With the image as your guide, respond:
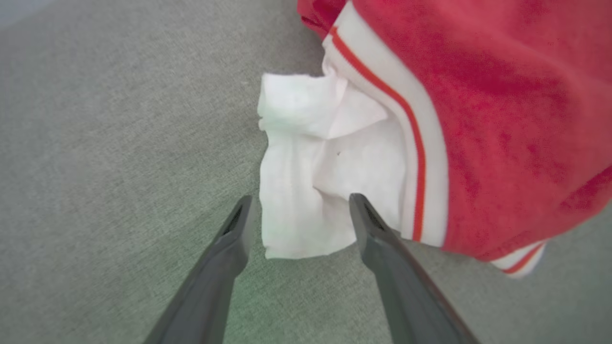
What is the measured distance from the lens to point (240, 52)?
0.513 ft

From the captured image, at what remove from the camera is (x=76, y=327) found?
0.114 meters

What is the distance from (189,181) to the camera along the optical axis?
13.3cm

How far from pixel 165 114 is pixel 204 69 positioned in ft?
0.126

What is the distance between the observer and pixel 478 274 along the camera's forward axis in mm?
136

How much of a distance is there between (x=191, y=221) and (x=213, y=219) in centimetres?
1.2

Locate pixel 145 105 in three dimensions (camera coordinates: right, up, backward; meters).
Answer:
(-0.100, 0.039, -0.145)

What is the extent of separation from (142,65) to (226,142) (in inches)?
3.28

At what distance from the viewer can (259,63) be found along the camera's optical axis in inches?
6.07

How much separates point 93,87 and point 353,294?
0.208 metres

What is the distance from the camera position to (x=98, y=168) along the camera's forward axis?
5.28 inches

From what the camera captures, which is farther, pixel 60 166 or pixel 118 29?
pixel 118 29

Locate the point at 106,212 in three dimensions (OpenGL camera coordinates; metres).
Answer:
(-0.111, -0.025, -0.128)

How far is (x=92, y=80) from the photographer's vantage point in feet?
0.496

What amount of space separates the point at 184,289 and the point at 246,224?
0.095 feet

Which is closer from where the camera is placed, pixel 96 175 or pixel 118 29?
pixel 96 175

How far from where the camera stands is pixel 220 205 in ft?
0.427

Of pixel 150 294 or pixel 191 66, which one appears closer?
pixel 150 294

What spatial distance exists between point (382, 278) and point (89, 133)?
0.180 metres

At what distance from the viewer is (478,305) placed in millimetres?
134

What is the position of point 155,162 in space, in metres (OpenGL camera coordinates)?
(-0.087, 0.003, -0.136)
